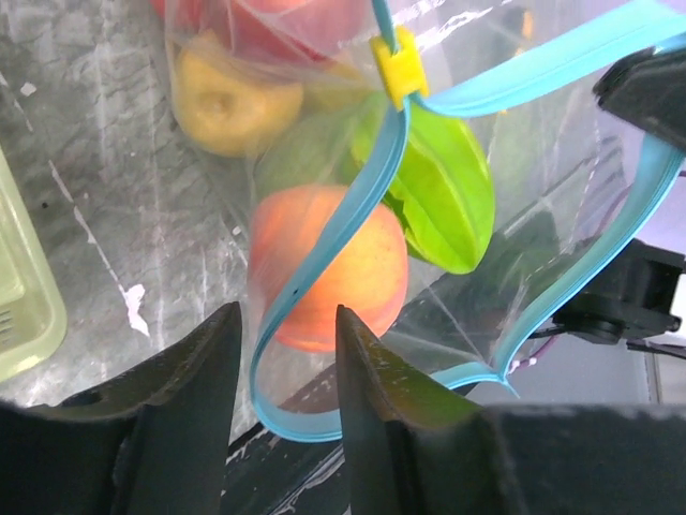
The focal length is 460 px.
Estimate the camera's range to pixel [74, 362]. Round it. Answer: 25 cm
Which of the teal-blue zipper strip at [367, 193] and the yellowish apple at [229, 102] is at the greater distance from the camera? Answer: The yellowish apple
How far does the camera sit from the green starfruit at [440, 205]? Round it. Answer: 21 cm
